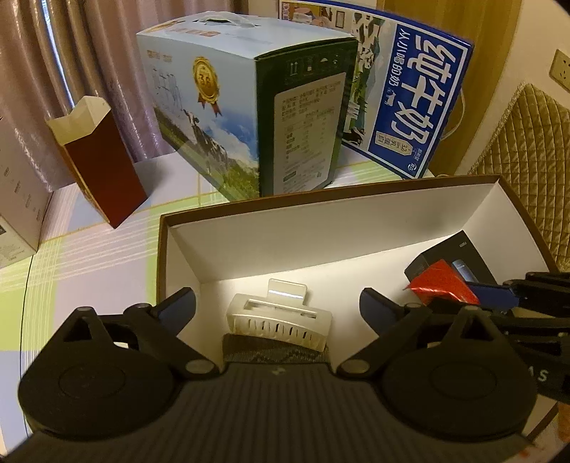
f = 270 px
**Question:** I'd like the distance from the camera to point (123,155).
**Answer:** Depth: 26.7 cm.

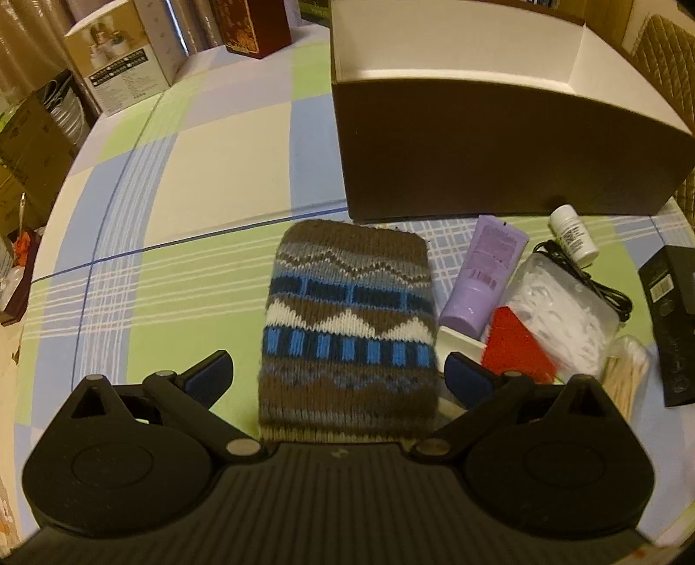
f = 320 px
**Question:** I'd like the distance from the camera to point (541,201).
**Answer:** Depth: 21.7 cm.

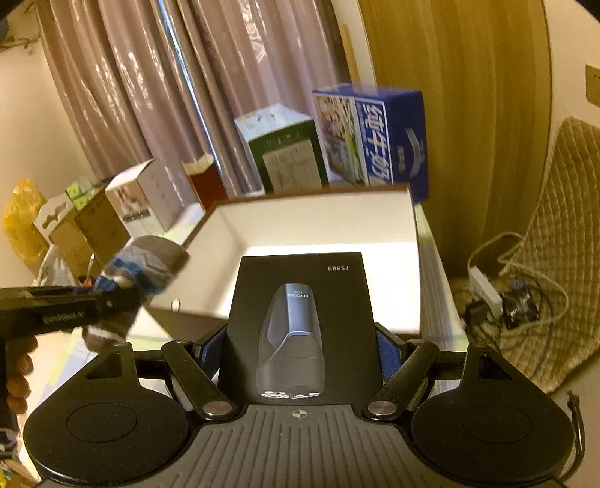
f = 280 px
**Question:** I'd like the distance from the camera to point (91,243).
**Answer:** Depth: 105.9 cm.

